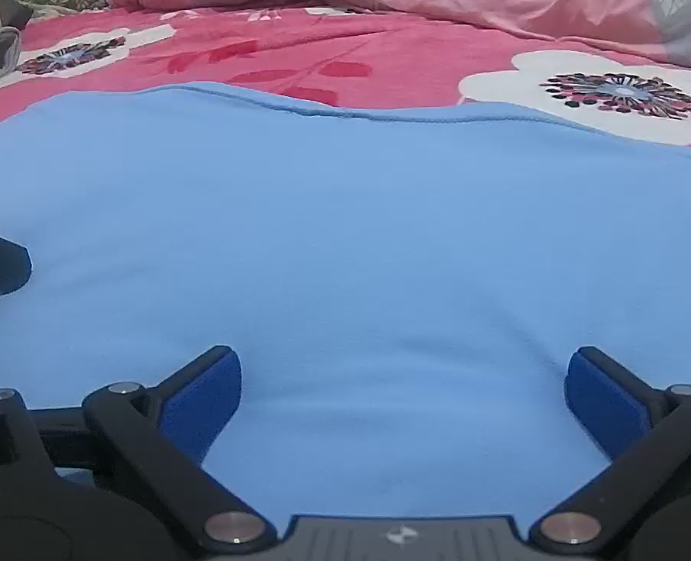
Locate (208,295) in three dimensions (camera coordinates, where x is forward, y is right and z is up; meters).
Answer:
(0.179, -0.044, -0.005)

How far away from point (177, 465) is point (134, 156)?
241mm

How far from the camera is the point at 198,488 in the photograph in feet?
0.224

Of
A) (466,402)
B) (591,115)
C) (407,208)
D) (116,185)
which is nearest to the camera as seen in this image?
(466,402)

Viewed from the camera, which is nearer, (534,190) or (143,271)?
(143,271)

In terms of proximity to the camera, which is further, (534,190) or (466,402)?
(534,190)

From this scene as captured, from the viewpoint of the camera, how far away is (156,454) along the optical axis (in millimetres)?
75

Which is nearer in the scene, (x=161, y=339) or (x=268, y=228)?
(x=161, y=339)

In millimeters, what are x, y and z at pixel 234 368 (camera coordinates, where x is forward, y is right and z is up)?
(137, -27, -22)

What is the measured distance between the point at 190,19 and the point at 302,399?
2.307ft

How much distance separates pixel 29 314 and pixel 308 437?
11.0 centimetres

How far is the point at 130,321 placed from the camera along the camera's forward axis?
0.168 meters

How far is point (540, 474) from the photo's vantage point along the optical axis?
0.372ft

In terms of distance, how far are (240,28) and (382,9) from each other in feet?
0.658

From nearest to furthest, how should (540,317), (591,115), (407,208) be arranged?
(540,317) → (407,208) → (591,115)

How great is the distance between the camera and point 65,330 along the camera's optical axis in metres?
0.165

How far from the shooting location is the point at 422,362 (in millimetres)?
149

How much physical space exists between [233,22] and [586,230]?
0.607 m

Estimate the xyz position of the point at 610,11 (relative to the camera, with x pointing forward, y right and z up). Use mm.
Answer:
(501, 273, 278)

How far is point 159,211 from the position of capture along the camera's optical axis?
0.228 meters

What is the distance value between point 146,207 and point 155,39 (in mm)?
472

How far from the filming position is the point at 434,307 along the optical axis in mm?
168

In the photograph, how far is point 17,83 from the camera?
0.491 m
